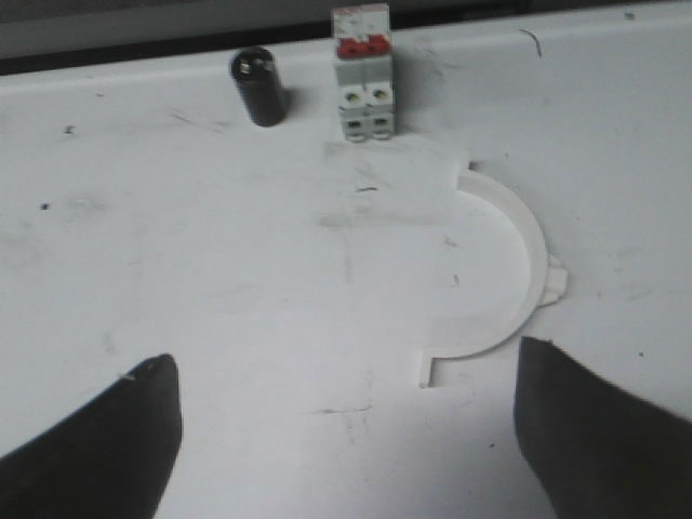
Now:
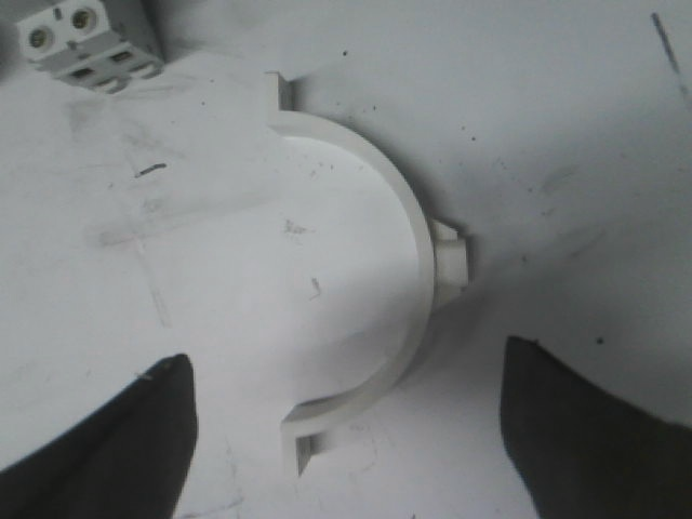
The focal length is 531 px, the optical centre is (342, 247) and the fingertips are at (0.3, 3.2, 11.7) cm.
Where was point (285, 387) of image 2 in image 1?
[420, 336]
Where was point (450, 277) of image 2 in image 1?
[554, 287]
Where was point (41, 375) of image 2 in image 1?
[252, 294]
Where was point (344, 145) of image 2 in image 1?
[497, 201]
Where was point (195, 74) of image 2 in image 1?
[410, 144]
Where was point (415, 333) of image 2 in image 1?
[519, 318]
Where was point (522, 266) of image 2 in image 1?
[597, 297]
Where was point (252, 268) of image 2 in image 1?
[415, 260]
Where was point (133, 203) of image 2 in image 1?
[349, 206]
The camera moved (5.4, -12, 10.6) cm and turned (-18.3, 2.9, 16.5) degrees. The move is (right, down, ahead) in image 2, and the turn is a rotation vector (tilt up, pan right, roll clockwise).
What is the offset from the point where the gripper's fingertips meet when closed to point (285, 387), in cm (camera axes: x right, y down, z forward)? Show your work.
In image 1: (420, 336)
Lens distortion: small
Without the rotation = (420, 336) rotated by (18.3, -2.9, -16.5) degrees = (391, 145)
Parallax in y = 145 - 387 = -242 px
Pixels from centre = 145 - 247 = -102 px
Depth = (focal length * move down - pixels from centre * move ahead) / parallax = (531 * (-12) - (-102) * 10.6) / (-242) = (-6372 - (-1081.2)) / (-242) = -5290.8 / (-242) = 21.9 cm
Right of the camera = (x - centre x) * depth / focal length = (285 - 342) * 21.9 / 531 = -2.4 cm
Down from the camera = (y - centre y) * depth / focal length = (387 - 247) * 21.9 / 531 = 5.8 cm
Offset = (right, down, depth) - fingertips = (-2.4, 5.8, 21.9) - (0.3, 3.2, 11.7) = (-2.7, 2.6, 10.2) cm
Would closing now pinch that exact spot? no
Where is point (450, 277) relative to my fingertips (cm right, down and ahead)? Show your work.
In image 1: (554, 287)
Lens distortion: small
Without the rotation = (554, 287) rotated by (18.3, -2.9, -16.5) degrees = (510, 57)
Parallax in y = 57 - 277 = -220 px
Pixels from centre = 57 - 247 = -190 px
Depth = (focal length * move down - pixels from centre * move ahead) / parallax = (531 * (-12) - (-190) * 10.6) / (-220) = (-6372 - (-2014)) / (-220) = -4358 / (-220) = 19.8 cm
Right of the camera = (x - centre x) * depth / focal length = (450 - 342) * 19.8 / 531 = 4.0 cm
Down from the camera = (y - centre y) * depth / focal length = (277 - 247) * 19.8 / 531 = 1.1 cm
Offset = (right, down, depth) - fingertips = (4.0, 1.1, 19.8) - (0.3, 3.2, 11.7) = (3.7, -2.1, 8.1) cm
Would closing now pinch that exact spot? no
